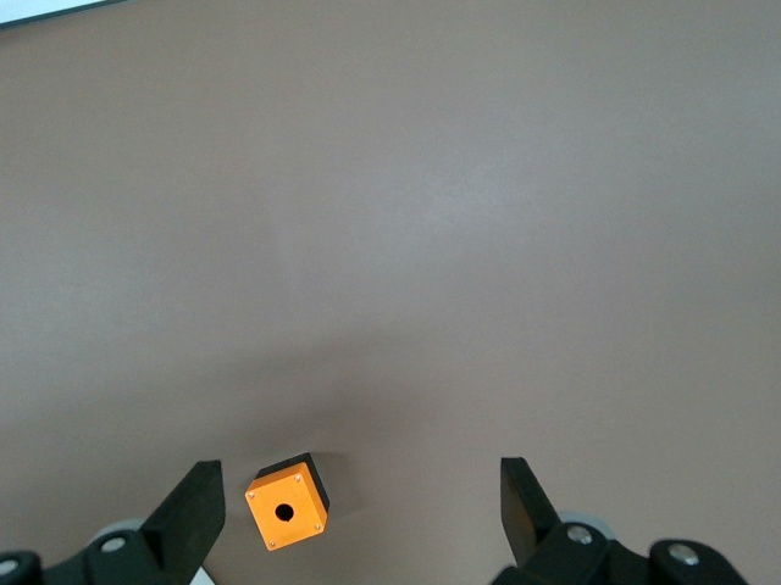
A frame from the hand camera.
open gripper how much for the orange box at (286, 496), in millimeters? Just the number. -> 88
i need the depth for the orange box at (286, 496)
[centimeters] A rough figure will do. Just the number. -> 55
